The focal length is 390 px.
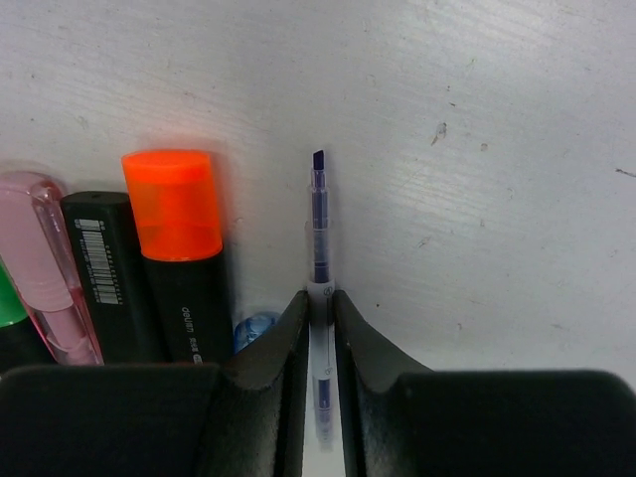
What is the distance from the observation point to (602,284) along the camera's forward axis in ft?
0.47

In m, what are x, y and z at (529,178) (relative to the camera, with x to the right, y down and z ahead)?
(0.065, -0.021, 0.125)

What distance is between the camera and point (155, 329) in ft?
0.48

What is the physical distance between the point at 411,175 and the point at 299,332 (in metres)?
0.06

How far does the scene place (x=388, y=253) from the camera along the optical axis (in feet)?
0.46

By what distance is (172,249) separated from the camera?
0.12 meters

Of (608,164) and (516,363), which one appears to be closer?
(608,164)

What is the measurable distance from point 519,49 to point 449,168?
37 millimetres

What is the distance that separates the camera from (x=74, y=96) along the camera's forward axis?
11.7 cm

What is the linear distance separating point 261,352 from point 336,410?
0.11 m

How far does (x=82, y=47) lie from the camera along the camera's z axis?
0.11 metres

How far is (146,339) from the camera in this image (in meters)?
0.15

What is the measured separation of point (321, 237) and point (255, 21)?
6.8 centimetres

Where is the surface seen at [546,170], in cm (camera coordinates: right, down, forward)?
(7.0, -2.4, 12.4)

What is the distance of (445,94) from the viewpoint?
0.373 feet

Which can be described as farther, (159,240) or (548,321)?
(548,321)

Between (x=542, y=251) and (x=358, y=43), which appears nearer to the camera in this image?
(x=358, y=43)
